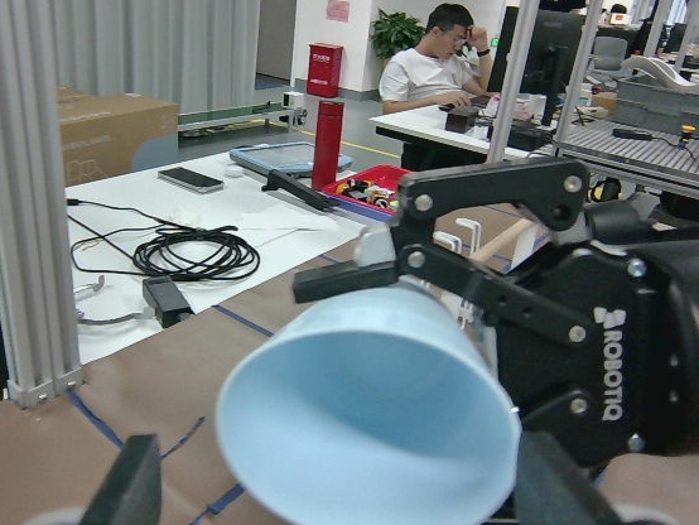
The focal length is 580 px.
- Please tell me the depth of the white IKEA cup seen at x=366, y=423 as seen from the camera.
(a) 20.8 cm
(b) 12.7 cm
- (a) 20.8 cm
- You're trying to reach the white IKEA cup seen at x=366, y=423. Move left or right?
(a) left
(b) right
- (b) right
